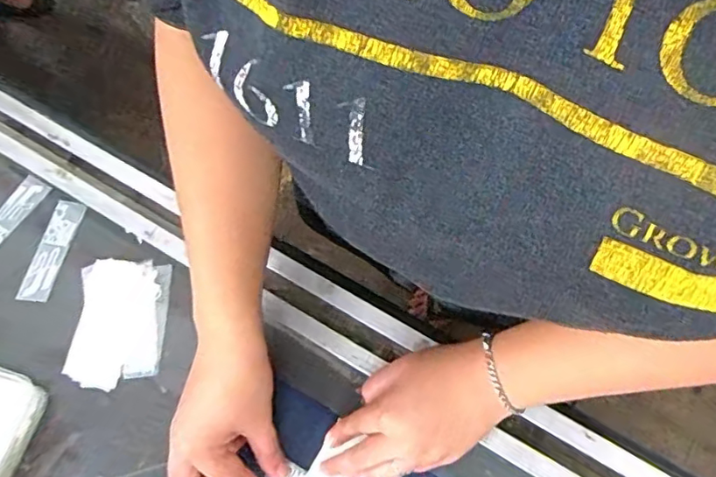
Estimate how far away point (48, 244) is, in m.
0.492
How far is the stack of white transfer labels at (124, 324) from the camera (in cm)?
46.8
